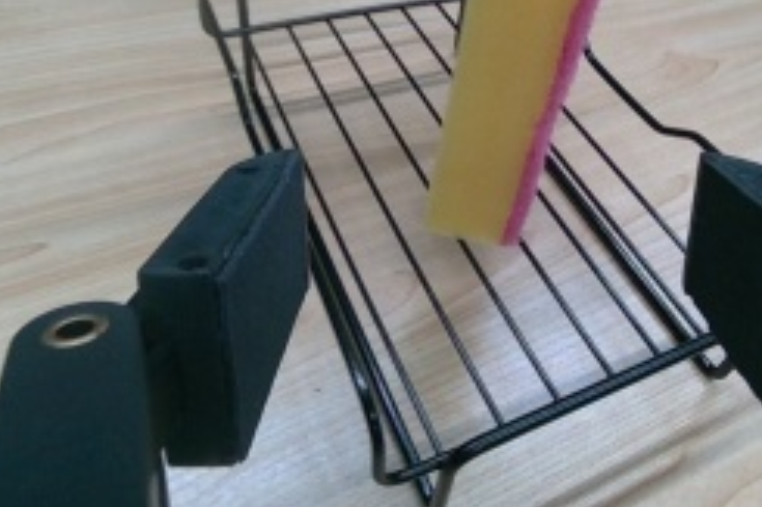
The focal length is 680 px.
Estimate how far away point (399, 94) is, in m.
0.31
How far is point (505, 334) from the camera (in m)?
0.23
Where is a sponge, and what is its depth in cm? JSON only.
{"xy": [527, 23], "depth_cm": 15.6}
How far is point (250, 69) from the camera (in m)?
0.29
